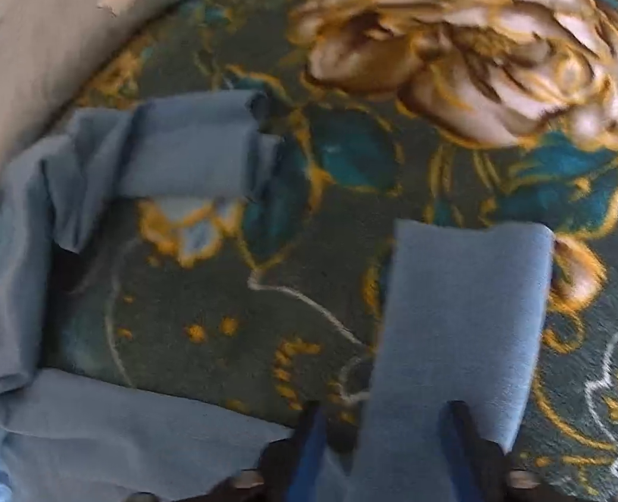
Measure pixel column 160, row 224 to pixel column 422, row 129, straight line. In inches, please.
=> Approx. 5.5in
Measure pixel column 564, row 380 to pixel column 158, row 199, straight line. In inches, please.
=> Approx. 8.5in
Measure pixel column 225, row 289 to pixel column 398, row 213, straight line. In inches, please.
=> Approx. 3.4in
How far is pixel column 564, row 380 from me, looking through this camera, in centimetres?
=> Approx. 11.0cm
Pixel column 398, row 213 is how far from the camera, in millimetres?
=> Approx. 147mm
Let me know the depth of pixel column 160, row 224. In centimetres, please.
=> Approx. 19.0cm
